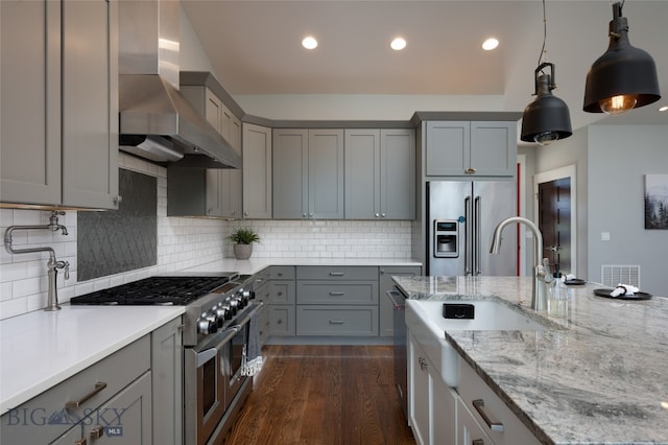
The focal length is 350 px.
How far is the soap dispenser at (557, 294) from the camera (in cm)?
145.2
